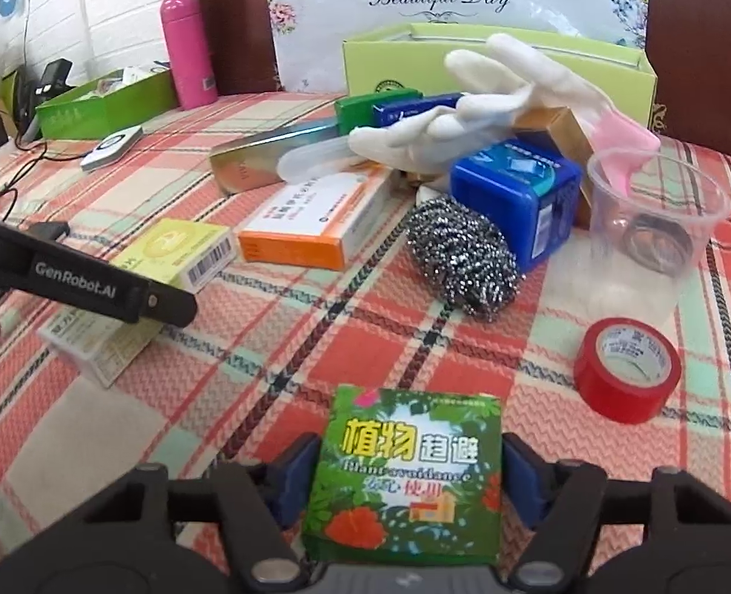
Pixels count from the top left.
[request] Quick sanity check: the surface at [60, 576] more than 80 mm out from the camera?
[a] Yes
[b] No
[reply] [b]
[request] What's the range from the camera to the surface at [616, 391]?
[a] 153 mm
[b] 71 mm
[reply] [a]
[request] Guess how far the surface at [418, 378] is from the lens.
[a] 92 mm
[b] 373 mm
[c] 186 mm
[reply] [c]
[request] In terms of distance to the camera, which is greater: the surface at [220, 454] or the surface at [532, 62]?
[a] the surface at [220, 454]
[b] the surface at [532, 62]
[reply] [b]
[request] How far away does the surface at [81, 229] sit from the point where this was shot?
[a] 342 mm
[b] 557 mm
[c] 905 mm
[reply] [a]
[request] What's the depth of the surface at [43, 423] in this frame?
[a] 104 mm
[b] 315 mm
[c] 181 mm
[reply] [c]
